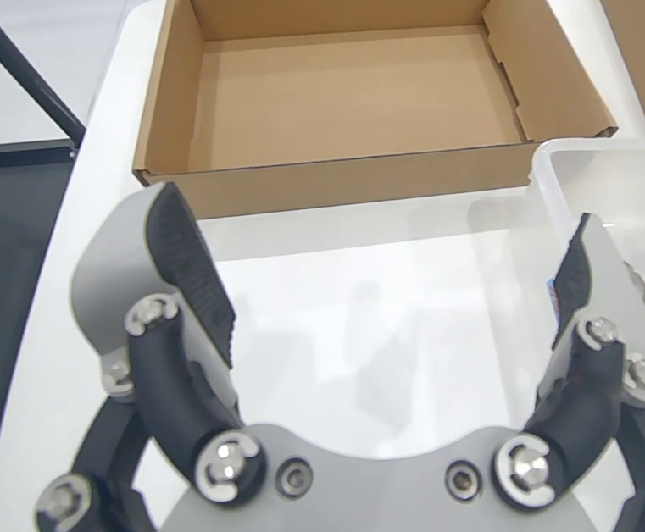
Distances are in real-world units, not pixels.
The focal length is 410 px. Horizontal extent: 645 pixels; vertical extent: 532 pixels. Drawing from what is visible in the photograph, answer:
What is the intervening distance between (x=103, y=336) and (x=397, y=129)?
30.0 centimetres

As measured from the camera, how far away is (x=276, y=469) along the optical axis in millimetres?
69

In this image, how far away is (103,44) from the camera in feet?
3.674

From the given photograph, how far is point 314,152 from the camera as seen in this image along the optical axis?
331 mm

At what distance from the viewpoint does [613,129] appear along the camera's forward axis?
0.247m

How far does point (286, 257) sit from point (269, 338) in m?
0.058

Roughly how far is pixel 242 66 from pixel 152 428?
0.362m

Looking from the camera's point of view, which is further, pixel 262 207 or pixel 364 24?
pixel 364 24

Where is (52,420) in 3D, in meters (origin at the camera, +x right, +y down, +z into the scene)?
(-0.172, 0.097, 0.282)

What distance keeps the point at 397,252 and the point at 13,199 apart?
1.622 feet

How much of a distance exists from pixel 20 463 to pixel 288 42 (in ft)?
1.273

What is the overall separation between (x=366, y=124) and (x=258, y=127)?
93mm

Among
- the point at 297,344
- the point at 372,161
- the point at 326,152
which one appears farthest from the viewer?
the point at 326,152

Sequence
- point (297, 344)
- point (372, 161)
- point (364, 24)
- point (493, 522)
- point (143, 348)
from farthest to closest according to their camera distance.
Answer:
point (364, 24) > point (297, 344) > point (372, 161) > point (143, 348) > point (493, 522)

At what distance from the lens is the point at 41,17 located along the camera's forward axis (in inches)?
46.10

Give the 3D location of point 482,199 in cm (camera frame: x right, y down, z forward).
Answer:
(12.7, -5.2, 31.0)

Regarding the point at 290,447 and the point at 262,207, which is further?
the point at 262,207

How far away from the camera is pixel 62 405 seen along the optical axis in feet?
0.933

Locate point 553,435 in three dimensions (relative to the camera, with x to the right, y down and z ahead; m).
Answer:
(0.038, 0.028, 0.068)

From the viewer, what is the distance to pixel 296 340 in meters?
0.285

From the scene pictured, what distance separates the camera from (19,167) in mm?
538

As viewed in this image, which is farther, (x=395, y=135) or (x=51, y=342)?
(x=395, y=135)

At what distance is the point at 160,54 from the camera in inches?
11.20
